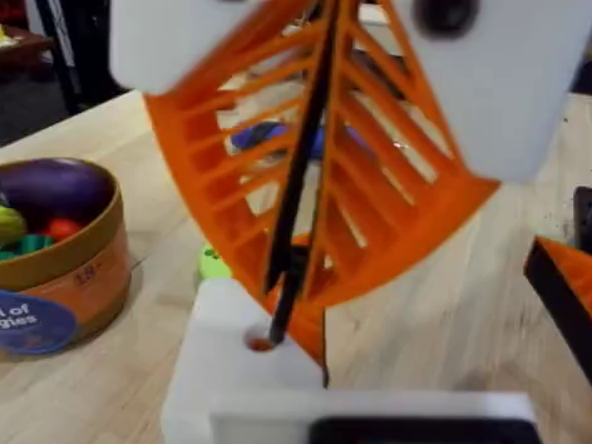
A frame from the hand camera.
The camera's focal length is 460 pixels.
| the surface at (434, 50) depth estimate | 0.094 meters. |
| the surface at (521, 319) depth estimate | 0.377 meters. |
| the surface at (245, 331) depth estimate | 0.138 meters. |
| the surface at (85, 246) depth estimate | 0.312 meters. |
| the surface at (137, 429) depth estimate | 0.299 meters. |
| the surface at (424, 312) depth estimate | 0.383 meters. |
